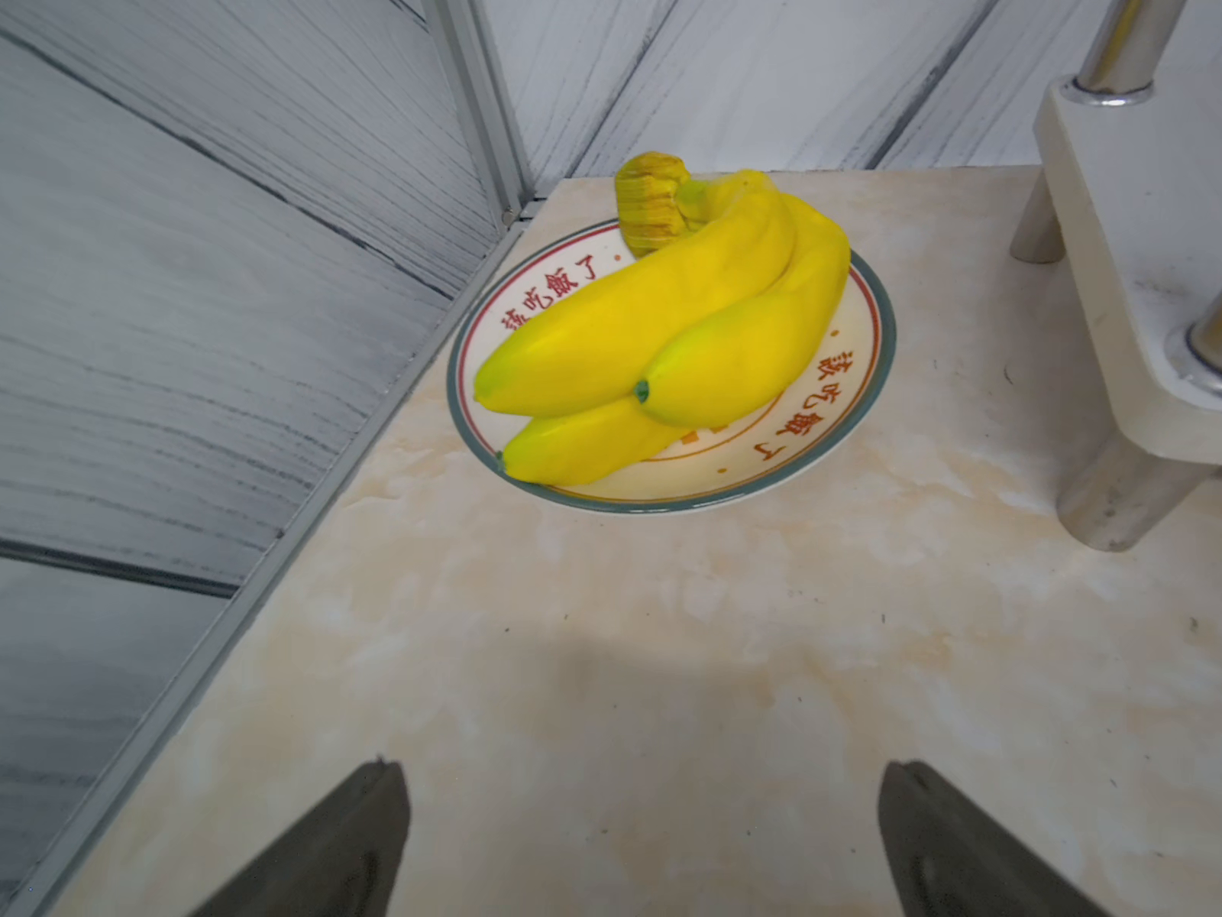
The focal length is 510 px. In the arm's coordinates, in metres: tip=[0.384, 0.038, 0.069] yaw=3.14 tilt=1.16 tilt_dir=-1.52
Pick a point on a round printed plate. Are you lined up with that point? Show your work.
Round printed plate: pixel (738, 460)
Where the gripper would land if lowered straight down: (654, 829)
Offset right in the image ≈ 0.038 m
Offset up in the image ≈ 0.108 m
Image right, in the arm's axes = (cos(yaw), sin(yaw)) = (cos(3.14), sin(3.14)) = (-1.000, 0.002)
Image up, in the arm's axes = (-sin(yaw), cos(yaw)) = (-0.002, -1.000)
Move = offset right · image right + offset up · image up = 0.038 · (-1.000, 0.002) + 0.108 · (-0.002, -1.000) = (-0.038, -0.108) m
Goal = tip + move = (0.384, 0.038) + (-0.038, -0.108) = (0.346, -0.070) m
Distance to move = √((-0.038)² + (-0.108)²) = 0.114 m
Lined up (within 0.02 m)? 0.114 ≥ 0.02, so no
